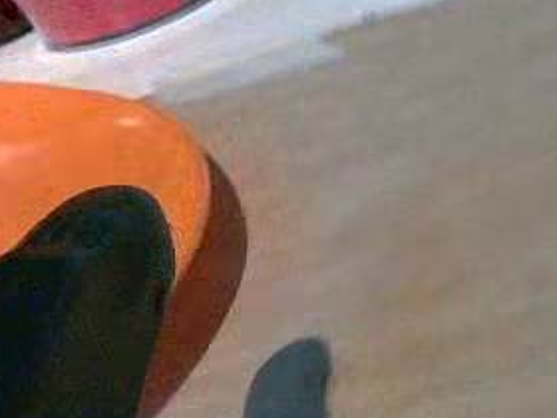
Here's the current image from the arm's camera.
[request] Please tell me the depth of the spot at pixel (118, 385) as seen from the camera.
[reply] 8.7 cm
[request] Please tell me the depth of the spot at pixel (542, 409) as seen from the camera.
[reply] 12.6 cm
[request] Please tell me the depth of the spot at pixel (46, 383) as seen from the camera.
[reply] 7.0 cm
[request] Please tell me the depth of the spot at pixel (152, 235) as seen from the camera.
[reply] 9.8 cm
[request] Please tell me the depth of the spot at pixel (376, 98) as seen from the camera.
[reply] 23.5 cm
